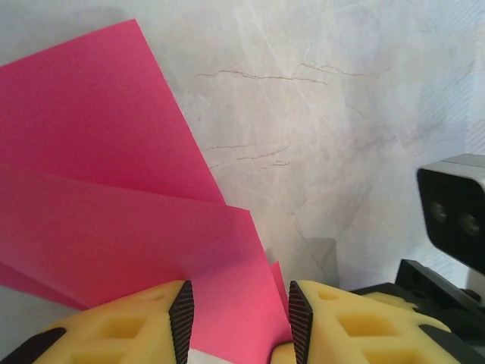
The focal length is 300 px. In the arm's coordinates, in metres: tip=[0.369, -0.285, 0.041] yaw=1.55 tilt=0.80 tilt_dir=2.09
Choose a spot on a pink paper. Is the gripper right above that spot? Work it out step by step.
Pink paper: pixel (96, 243)
Where the gripper would land: (212, 281)
Error right in the image ≈ -0.036 m
Error up in the image ≈ 0.020 m
Image right, in the arm's axes = (cos(yaw), sin(yaw)) = (cos(1.55), sin(1.55)) = (0.021, 1.000)
Image up, in the arm's axes = (-sin(yaw), cos(yaw)) = (-1.000, 0.021)
Move = error right * image right + error up * image up = -0.036 * (0.021, 1.000) + 0.020 * (-1.000, 0.021) = (-0.021, -0.036) m
Target = tip + move = (0.369, -0.285) + (-0.021, -0.036) = (0.348, -0.321) m
Distance to move = sqrt((-0.021)^2 + (-0.036)^2) = 0.042 m
Lined up (within 0.02 m)? 0.042 >= 0.02, so no
